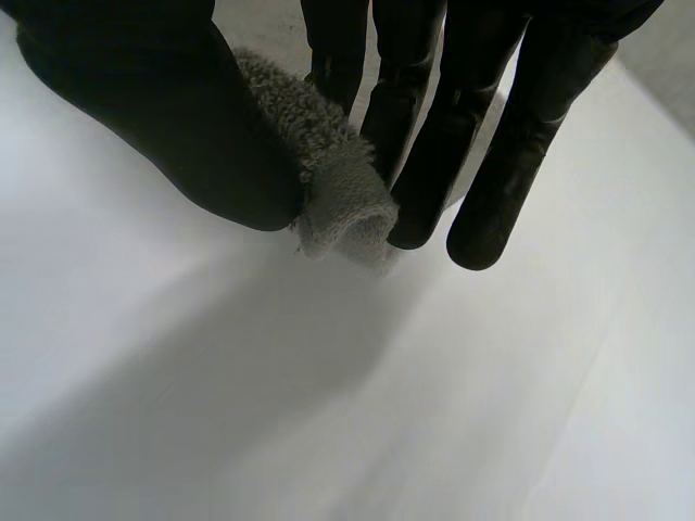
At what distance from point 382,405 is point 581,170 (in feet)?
1.16

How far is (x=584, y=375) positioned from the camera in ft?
1.05

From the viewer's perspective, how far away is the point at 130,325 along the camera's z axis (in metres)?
0.22

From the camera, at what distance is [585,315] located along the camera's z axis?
1.143 feet

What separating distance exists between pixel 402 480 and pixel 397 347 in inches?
2.96

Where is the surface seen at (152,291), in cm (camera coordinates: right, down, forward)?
(-10.0, 1.8, 22.4)

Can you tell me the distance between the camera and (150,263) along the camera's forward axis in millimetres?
228

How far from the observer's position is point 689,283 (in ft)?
1.42

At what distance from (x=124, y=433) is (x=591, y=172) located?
0.48m

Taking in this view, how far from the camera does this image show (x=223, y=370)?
0.23 metres

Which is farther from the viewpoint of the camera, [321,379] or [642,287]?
[642,287]

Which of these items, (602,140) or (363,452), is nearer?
(363,452)

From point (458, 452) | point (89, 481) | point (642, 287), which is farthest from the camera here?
point (642, 287)

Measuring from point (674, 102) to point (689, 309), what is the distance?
334 mm

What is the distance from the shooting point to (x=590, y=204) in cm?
42.8

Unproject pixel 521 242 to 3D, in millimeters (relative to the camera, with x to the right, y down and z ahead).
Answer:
(149, -12, 357)

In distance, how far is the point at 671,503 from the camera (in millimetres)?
312

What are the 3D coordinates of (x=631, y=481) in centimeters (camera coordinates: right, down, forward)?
(20.7, 16.2, 30.5)

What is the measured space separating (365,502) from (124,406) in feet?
0.44

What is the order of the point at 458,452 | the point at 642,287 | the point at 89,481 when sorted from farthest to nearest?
the point at 642,287 > the point at 458,452 > the point at 89,481

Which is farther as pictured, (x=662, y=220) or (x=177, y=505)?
(x=662, y=220)

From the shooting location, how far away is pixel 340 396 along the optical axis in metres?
0.24

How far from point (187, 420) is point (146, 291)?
69 millimetres
